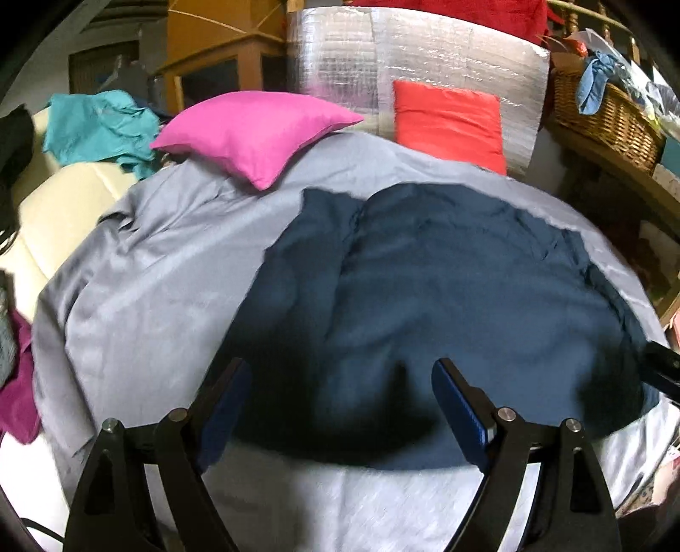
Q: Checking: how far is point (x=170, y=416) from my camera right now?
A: 2.5 inches
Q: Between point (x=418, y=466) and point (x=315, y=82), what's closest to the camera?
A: point (x=418, y=466)
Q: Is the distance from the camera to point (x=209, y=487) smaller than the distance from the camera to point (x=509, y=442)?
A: no
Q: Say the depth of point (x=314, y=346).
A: 6.5 inches
